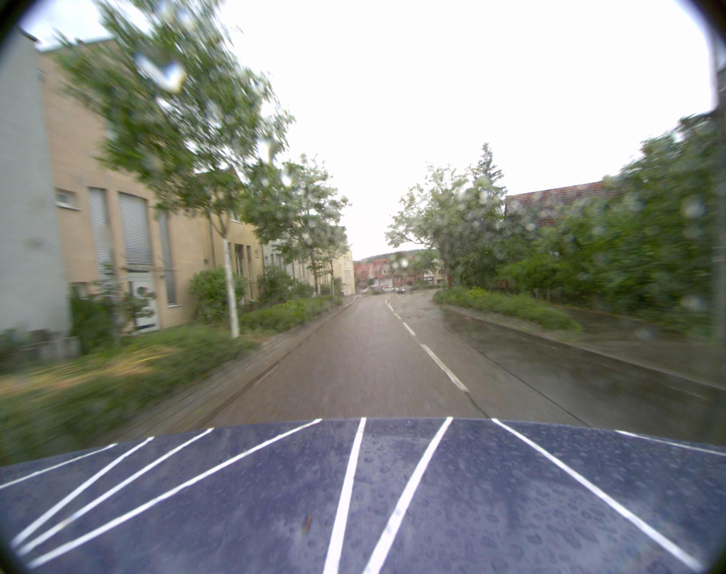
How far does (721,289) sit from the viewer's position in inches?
182

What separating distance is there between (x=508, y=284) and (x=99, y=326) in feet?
65.8

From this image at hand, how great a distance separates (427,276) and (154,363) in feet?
253

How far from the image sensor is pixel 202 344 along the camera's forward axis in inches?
162

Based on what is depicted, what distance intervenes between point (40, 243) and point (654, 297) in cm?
1535

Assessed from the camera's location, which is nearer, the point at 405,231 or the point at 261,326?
the point at 261,326

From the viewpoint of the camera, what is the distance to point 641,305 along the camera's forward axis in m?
7.39

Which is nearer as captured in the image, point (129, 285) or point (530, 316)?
point (530, 316)

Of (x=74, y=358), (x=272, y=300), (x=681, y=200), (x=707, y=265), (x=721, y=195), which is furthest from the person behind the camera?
(x=272, y=300)

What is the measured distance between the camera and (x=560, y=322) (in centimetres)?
716

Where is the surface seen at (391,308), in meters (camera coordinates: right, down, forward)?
(2.17, 1.52, 20.46)

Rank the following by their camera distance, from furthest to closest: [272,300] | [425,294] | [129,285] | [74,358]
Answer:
[425,294]
[272,300]
[129,285]
[74,358]

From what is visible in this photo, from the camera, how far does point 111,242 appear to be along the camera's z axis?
824 cm

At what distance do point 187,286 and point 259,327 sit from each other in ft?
19.9

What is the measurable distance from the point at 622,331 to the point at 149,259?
15.4 m

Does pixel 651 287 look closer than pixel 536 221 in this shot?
Yes

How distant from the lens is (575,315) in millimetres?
9854

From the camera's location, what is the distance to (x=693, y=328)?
18.2ft

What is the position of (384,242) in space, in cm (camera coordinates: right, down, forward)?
(184, -425, 2292)

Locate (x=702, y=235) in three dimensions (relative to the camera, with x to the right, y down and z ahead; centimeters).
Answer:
(772, -123, 582)

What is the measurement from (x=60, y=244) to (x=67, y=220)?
72 centimetres

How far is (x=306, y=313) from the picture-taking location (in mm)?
9404

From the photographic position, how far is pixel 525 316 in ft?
27.3
